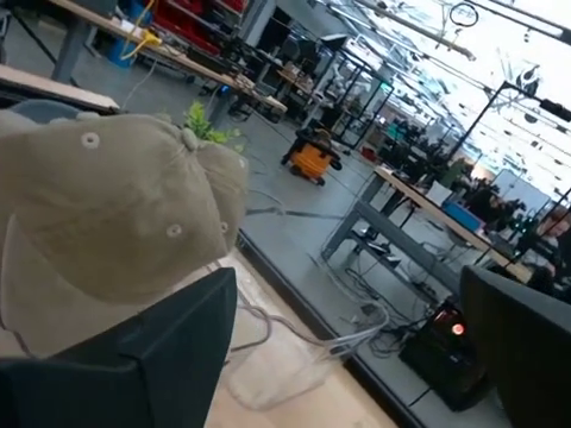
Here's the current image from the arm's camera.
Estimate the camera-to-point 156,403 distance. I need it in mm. Approx. 64mm.
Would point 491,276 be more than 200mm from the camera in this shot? No.
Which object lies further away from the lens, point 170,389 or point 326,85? Point 326,85.
